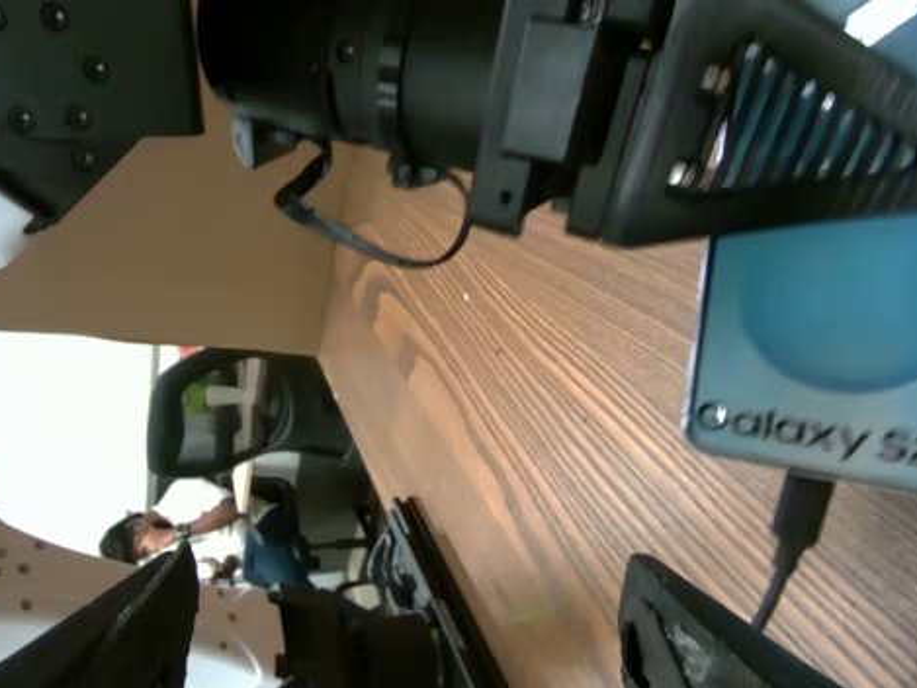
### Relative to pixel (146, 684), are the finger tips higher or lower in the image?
Higher.

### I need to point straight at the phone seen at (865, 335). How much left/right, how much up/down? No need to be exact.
Right by 11 cm; up by 1 cm.

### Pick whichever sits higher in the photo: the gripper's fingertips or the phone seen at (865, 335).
The phone seen at (865, 335).

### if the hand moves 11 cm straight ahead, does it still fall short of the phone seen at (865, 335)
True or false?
False.

